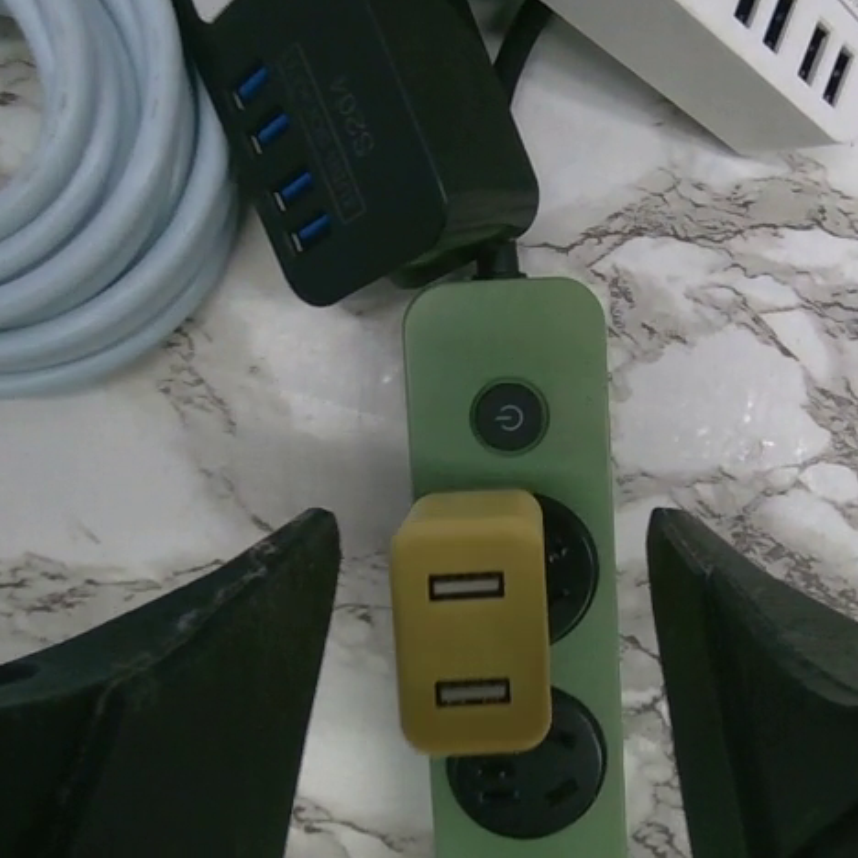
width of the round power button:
16 millimeters
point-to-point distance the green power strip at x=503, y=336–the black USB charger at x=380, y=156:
47 millimeters
